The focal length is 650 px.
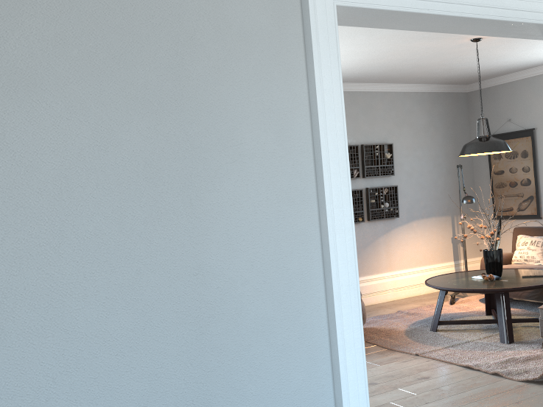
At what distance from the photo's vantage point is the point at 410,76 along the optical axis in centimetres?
786

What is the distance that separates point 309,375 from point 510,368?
3.11 meters

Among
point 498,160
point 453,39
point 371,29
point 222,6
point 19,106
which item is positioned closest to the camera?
point 19,106

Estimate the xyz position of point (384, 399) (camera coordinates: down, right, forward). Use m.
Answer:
(1.32, 0.76, 4.38)

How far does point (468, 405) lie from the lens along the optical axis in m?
4.09

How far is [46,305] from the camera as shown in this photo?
5.86 ft

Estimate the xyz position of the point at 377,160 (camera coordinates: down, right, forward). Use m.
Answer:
(-0.54, 1.33, 8.14)

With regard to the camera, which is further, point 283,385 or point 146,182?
point 283,385

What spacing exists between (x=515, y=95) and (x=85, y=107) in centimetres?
747

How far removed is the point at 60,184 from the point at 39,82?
28 centimetres

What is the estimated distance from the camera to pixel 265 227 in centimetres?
211

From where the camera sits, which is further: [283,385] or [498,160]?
[498,160]

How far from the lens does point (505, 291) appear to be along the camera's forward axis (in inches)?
216

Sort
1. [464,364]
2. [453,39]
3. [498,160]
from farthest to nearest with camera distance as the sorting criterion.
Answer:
1. [498,160]
2. [453,39]
3. [464,364]

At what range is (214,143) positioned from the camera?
2.04m

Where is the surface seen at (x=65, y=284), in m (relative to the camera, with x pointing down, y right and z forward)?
(0.22, -0.56, 1.81)

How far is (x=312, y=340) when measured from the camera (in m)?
2.19

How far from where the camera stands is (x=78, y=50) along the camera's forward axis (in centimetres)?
185

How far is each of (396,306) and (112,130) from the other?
6347 millimetres

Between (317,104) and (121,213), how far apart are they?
2.44ft

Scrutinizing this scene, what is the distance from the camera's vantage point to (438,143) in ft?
28.5

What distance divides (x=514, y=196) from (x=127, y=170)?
7.37 metres

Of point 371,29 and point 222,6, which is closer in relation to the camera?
point 222,6
